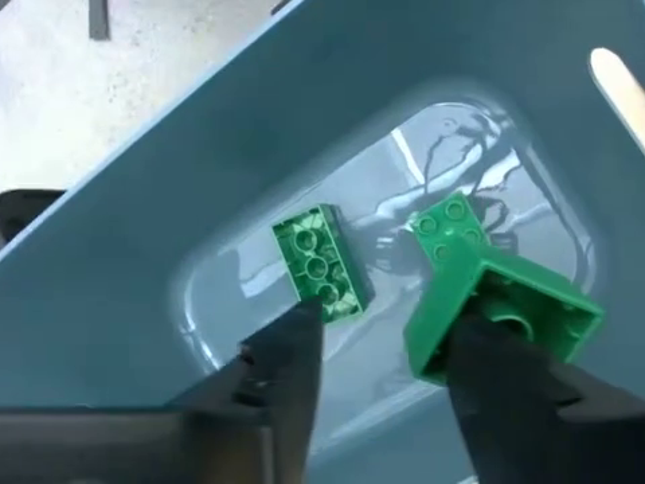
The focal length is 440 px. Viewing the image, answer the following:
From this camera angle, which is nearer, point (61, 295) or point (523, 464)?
point (523, 464)

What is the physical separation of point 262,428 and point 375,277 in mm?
203

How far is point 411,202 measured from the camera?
9.70 inches

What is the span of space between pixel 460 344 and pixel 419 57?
156 millimetres

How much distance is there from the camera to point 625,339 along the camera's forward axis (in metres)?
0.185

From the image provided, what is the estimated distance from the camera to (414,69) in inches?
8.35

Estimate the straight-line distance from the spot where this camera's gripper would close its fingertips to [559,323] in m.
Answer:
0.042

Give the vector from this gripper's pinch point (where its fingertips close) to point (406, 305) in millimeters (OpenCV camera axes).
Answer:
(33, 17, 143)

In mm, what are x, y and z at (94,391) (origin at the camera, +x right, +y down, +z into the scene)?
(-115, 76, 224)

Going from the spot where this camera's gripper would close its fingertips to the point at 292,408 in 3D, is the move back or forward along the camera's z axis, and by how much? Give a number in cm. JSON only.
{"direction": "back", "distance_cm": 3.8}

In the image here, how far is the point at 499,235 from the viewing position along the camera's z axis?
0.234m

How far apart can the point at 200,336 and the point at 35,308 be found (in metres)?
0.103

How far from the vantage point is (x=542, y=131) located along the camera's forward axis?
8.31 inches

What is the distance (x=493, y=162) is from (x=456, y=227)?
0.143 ft

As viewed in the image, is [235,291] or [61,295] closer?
[61,295]

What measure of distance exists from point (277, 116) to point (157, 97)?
3.916ft

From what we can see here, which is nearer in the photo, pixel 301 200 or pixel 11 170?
pixel 301 200

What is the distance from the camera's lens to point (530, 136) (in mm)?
222

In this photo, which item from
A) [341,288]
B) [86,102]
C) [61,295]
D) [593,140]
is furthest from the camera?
[86,102]

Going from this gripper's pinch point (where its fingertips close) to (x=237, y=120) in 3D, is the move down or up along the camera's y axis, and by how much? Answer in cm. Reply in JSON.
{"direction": "up", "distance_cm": 6.9}

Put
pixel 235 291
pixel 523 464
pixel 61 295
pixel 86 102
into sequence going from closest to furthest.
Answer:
1. pixel 523 464
2. pixel 61 295
3. pixel 235 291
4. pixel 86 102

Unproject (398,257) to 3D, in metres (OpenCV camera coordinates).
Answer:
(0.044, 0.009, 0.251)

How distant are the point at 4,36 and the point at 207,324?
5.103 ft

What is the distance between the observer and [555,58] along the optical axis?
0.161 metres

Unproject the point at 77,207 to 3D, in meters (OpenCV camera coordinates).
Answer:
(-0.096, -0.013, 0.176)

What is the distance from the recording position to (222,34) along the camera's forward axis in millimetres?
1175

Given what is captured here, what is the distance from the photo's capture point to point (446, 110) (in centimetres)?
23.8
